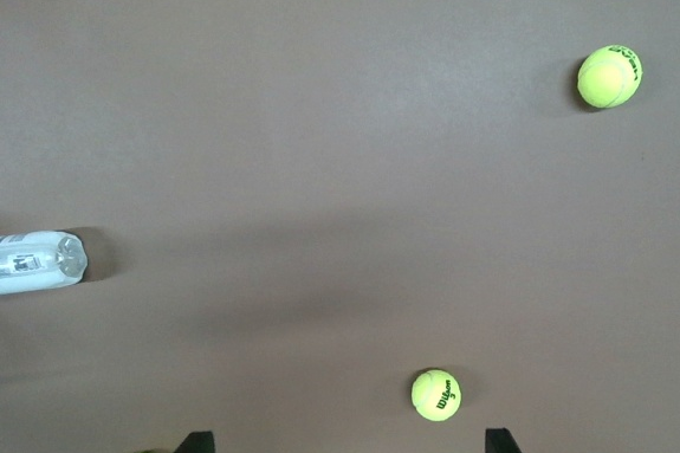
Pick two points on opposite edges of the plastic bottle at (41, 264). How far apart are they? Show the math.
Physical size ≈ 7.0 cm
Edge pixels: (38, 232), (45, 289)
Size in the image = √((45 - 38)² + (289 - 232)²) = 57 px
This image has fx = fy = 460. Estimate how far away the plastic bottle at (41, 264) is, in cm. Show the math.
Distance from the camera = focal length · physical size / size in the image = 460 · 7.0 / 57 = 56.5 cm
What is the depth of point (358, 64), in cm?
55.2
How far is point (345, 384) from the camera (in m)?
0.667
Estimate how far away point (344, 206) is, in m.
0.598
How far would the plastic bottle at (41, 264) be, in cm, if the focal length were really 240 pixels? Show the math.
Distance from the camera = focal length · physical size / size in the image = 240 · 7.0 / 57 = 29.5 cm
